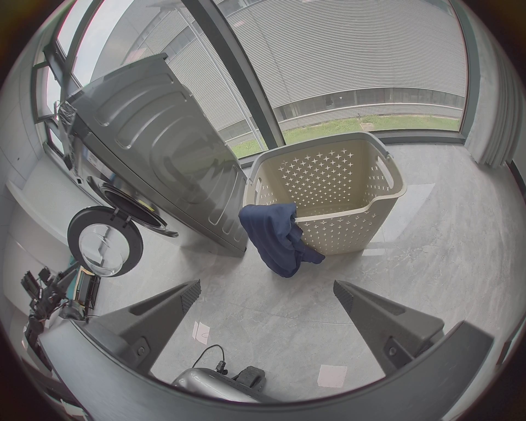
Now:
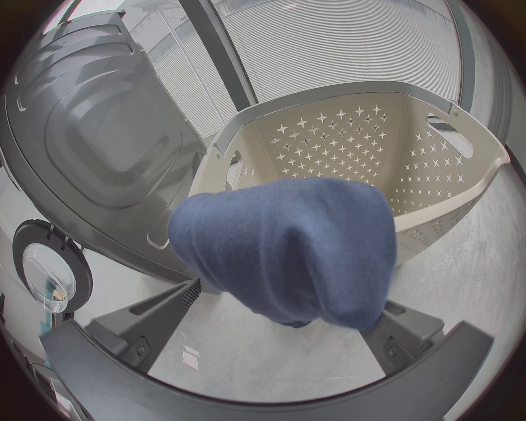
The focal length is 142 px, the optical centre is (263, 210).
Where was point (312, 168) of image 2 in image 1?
[304, 183]
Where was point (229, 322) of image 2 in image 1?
[246, 276]
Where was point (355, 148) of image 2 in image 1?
[331, 172]
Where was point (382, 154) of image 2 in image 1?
[352, 175]
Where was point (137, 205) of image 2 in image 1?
[204, 201]
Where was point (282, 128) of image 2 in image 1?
[284, 162]
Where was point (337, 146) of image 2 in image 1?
[319, 171]
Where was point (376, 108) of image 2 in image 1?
[344, 150]
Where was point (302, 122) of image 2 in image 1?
[296, 160]
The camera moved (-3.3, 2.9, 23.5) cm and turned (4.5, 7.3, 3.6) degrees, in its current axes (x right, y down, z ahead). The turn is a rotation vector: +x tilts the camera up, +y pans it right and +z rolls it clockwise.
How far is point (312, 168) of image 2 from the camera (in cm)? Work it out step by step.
In image 1: (304, 183)
Lens distortion: small
Corrected for the turn = (304, 183) rotated by (-4.5, -7.3, -3.6) degrees = (283, 193)
Parallax in x = 283 - 312 = -29 px
Pixels from centre = 283 - 263 = 20 px
Depth = (focal length * move right - pixels from centre * move ahead) / parallax = (142 * (-3.3) - 20 * 23.5) / (-29) = (-468.6 - 470) / (-29) = -938.6 / (-29) = 32.4 cm
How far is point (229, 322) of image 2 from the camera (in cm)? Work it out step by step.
In image 1: (246, 276)
Lens distortion: too large to triangulate
Estimated depth: about 33.7 cm
